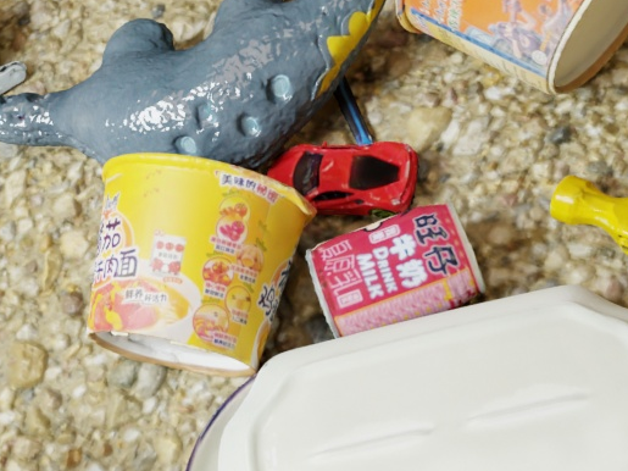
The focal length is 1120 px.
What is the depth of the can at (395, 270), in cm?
68.1
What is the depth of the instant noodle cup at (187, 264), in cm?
69.8
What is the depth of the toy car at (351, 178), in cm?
74.1
